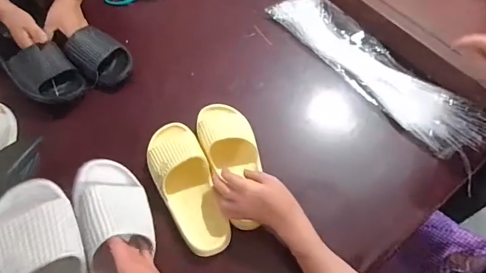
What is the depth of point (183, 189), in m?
0.609
